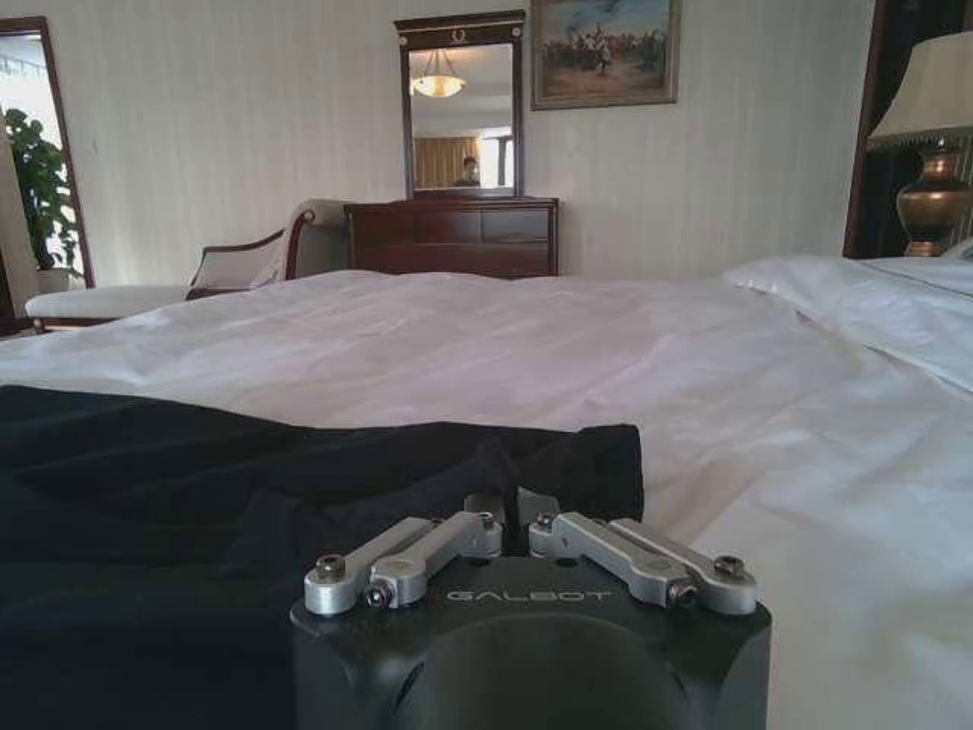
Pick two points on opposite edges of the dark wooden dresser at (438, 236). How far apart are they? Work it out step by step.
Real size ~ 113.8 cm
Opposite edges: (349, 235), (556, 238)
Apparent size = sqrt((556 - 349)**2 + (238 - 235)**2) = 207 px
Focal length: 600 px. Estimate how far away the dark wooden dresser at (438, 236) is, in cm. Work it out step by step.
Distance from the camera = focal length * real size / apparent size = 600 * 113.8 / 207 = 329.9 cm
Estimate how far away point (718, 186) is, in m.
3.355
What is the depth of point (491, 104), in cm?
343.1
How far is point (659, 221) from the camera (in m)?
3.456
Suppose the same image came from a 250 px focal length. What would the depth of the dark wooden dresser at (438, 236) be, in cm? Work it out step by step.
Distance from the camera = focal length * real size / apparent size = 250 * 113.8 / 207 = 137.4 cm
